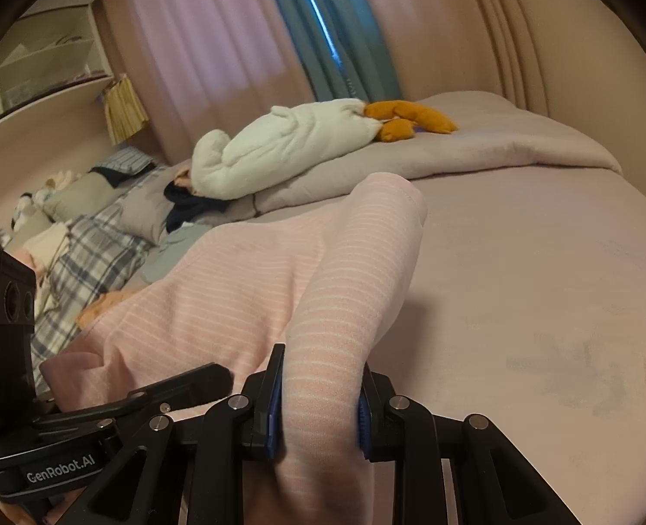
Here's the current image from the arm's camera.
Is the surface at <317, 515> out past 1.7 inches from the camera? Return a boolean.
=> true
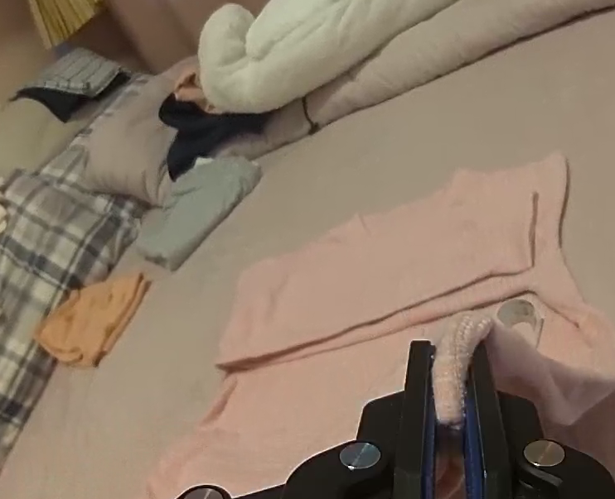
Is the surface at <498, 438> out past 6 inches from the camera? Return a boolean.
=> false
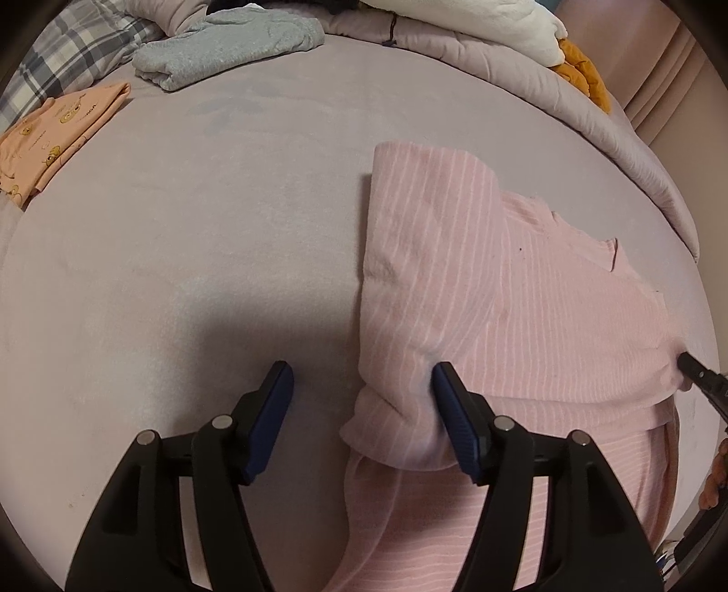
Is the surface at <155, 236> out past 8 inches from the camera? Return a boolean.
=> false
